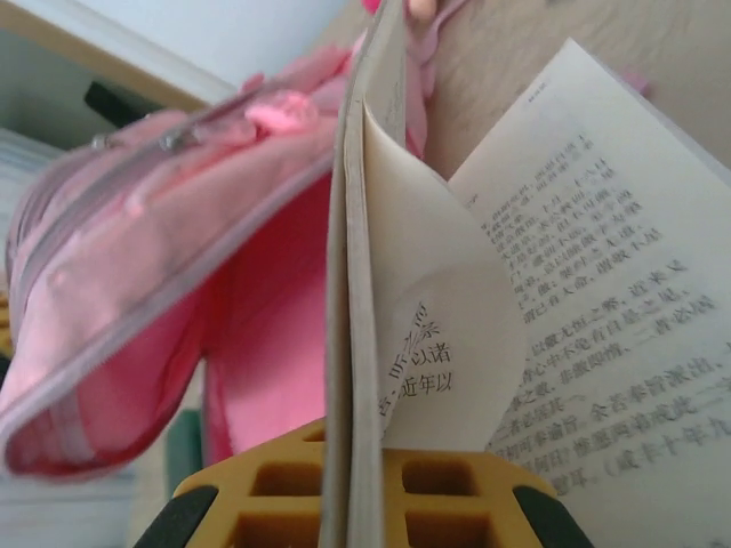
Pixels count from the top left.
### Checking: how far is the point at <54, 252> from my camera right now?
20.7 cm

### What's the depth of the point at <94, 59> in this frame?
72.8 cm

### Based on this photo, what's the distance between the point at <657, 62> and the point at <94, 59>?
81.3 cm

